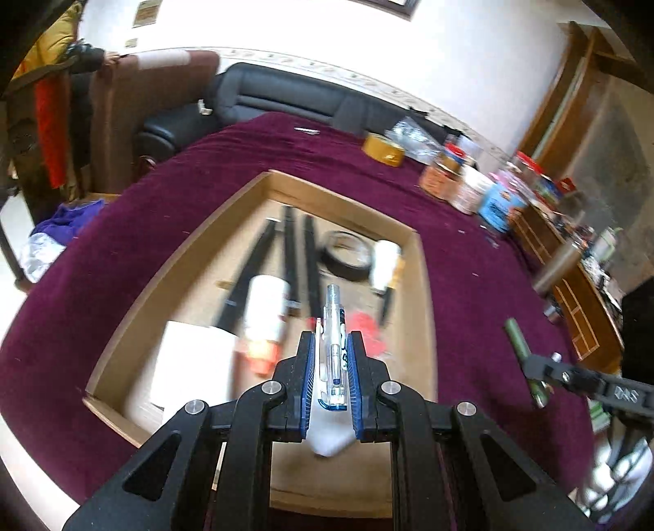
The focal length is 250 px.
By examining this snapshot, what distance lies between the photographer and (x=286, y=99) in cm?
119.8

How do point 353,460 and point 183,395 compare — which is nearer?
point 183,395

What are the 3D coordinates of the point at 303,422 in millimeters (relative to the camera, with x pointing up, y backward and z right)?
(-44, -66, -8)

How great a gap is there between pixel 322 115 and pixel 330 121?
6.1 cm

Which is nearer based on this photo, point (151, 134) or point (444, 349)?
point (444, 349)

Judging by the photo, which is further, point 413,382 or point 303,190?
point 303,190

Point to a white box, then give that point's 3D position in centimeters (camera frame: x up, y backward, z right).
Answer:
(192, 364), at (-5.1, -12.4, -7.8)

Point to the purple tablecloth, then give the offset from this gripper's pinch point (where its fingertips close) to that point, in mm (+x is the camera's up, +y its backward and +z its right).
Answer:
[164, 213], offset (102, -92, -177)

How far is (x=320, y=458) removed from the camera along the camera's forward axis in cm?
13.3

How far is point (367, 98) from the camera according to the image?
1245mm

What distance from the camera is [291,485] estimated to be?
11.5 centimetres

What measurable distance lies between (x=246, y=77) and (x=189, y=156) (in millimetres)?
1333

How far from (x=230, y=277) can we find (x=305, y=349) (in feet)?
0.427

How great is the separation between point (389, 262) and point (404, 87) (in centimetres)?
166.1

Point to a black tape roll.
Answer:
(346, 255)

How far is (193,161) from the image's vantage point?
1.004 feet

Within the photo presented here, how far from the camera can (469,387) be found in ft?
0.694

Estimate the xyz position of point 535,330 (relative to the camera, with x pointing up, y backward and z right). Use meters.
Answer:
(-0.100, -0.336, 0.381)

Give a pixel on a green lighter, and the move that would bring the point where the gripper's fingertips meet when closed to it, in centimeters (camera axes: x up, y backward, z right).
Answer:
(517, 339), offset (-1.6, -2.3, 15.1)

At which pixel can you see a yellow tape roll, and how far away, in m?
[384,149], 0.559 m

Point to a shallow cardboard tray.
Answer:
(425, 262)

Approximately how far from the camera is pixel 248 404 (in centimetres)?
6.9

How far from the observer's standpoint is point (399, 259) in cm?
28.1
